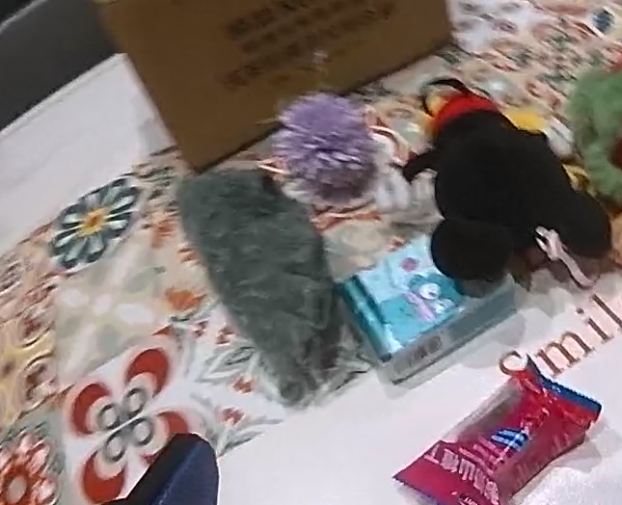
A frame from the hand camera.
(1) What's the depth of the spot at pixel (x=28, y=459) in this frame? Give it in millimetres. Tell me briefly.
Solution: Somewhere near 327 millimetres.
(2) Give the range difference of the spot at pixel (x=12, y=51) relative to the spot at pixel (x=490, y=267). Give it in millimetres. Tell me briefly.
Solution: I'd say 449 millimetres.
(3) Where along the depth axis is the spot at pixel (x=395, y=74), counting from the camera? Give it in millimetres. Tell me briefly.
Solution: I'd estimate 448 millimetres.
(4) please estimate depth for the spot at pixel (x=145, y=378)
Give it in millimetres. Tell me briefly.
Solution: It's 334 millimetres away.
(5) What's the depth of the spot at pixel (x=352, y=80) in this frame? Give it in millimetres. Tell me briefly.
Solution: Close to 437 millimetres.
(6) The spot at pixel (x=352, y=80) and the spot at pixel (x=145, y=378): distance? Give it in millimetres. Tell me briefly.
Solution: I'd say 260 millimetres.
